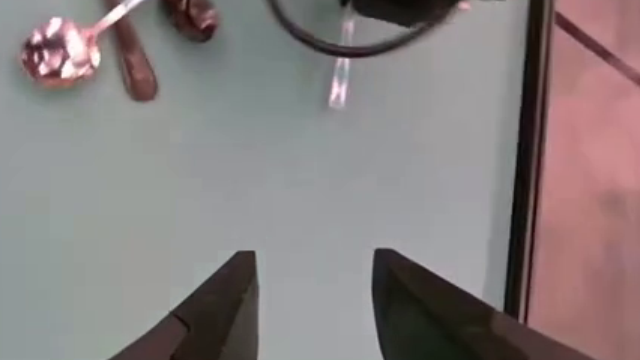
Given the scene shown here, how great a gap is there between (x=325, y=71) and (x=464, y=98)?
16.2 cm

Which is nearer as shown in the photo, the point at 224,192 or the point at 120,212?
the point at 120,212

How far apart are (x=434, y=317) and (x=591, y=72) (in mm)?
2795

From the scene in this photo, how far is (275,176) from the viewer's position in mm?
351

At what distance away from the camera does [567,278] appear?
2162mm

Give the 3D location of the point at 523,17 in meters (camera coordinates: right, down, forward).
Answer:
(0.218, -0.176, 0.558)

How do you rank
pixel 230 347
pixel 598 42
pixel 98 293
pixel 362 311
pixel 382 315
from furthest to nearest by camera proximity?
pixel 598 42, pixel 362 311, pixel 98 293, pixel 382 315, pixel 230 347

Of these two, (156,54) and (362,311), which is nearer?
(156,54)

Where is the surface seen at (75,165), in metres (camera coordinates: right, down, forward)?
(-0.145, -0.009, 0.273)

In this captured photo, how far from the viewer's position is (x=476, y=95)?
1.622 ft

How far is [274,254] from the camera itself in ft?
1.117

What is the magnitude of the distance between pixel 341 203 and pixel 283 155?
0.062m

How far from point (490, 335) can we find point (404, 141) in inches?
14.52

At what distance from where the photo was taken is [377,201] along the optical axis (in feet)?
1.321

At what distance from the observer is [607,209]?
2.435 metres

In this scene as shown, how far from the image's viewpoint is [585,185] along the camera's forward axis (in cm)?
234.6

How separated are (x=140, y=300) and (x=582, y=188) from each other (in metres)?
2.409

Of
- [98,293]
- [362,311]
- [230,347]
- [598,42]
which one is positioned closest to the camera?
[230,347]

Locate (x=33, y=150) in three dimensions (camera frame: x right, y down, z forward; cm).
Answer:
(-16.4, -1.7, 26.1)

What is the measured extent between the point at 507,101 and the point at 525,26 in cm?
9.8

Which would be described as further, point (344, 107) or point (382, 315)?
point (344, 107)

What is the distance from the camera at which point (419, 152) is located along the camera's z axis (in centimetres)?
43.8

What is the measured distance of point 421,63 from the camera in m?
0.455
